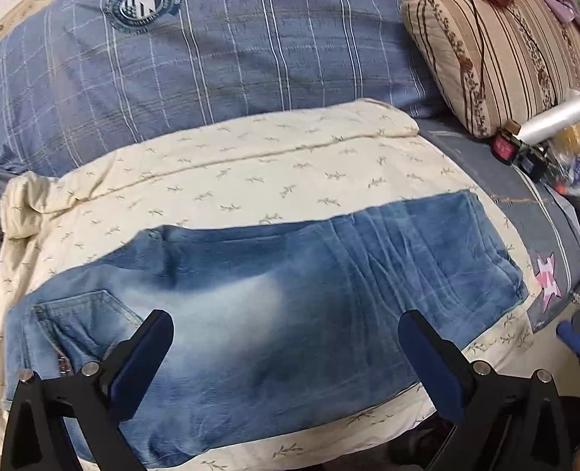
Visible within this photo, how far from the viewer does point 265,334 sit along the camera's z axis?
20.8 centimetres

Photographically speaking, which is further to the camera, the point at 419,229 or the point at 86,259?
the point at 86,259

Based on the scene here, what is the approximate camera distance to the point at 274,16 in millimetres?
365

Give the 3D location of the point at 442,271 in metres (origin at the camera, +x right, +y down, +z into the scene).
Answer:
(0.155, 0.036, 0.236)

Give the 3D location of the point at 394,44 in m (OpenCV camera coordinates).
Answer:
(0.228, -0.412, 0.432)

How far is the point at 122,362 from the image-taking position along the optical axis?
0.212 ft

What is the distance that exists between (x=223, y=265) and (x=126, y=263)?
0.332ft

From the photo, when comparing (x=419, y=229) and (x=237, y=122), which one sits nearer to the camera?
(x=419, y=229)

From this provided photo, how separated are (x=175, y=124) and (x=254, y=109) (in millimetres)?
150

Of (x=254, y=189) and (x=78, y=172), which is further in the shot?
(x=78, y=172)

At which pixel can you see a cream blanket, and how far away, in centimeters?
(268,164), 36.3 centimeters

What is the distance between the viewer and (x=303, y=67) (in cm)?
42.7

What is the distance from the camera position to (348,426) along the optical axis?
0.181m

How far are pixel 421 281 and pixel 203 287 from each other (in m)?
0.204

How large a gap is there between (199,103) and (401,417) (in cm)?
53.9

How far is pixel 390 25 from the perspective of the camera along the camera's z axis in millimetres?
405

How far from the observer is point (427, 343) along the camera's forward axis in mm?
81

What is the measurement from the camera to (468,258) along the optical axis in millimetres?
250

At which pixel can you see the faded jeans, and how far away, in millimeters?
[268, 302], 221 millimeters
